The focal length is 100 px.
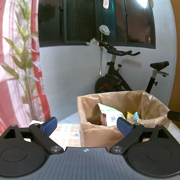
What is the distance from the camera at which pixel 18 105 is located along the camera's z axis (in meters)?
0.473

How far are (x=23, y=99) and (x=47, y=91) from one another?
57.7 centimetres

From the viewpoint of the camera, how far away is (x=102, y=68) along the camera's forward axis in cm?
176.2

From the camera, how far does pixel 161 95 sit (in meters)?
1.148

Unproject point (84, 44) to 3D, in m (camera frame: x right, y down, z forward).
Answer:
(-0.074, -0.700, 1.505)

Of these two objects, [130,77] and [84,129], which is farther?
[130,77]

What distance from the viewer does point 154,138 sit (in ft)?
0.209

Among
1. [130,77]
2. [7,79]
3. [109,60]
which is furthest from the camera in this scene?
[109,60]

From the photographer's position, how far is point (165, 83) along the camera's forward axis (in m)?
1.089

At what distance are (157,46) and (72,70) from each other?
1192mm

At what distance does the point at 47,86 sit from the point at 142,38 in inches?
57.31

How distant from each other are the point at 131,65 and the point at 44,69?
116.6 centimetres

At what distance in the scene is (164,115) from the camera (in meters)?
0.244

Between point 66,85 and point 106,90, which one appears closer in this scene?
point 66,85

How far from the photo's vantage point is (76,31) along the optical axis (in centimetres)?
140.7

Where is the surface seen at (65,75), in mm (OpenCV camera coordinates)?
(-309, -183, 1251)

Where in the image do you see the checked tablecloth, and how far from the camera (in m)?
[66,133], 0.494 m

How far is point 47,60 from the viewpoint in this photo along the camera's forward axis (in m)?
1.032
